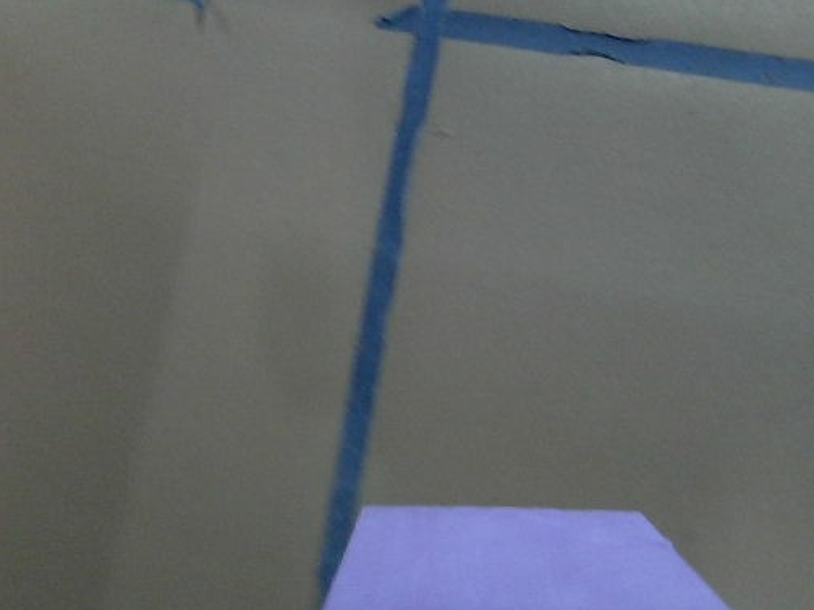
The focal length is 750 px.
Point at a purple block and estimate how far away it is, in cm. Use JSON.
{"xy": [453, 601], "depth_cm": 12.3}
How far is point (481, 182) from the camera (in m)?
0.259
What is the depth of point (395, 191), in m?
0.262
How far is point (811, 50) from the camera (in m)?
0.247
